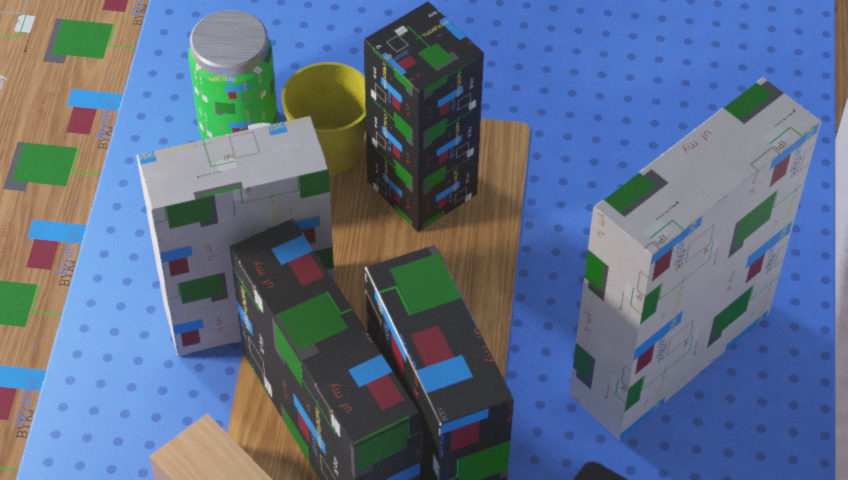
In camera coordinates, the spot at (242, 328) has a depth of 1.70 m.
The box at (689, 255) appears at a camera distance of 1.53 m.
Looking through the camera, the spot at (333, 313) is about 1.57 m away.
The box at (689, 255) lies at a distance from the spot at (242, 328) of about 0.41 m.
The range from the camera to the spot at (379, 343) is 1.60 m.
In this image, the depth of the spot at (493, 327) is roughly 1.76 m.
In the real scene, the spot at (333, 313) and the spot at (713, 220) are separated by 0.31 m, point to point.
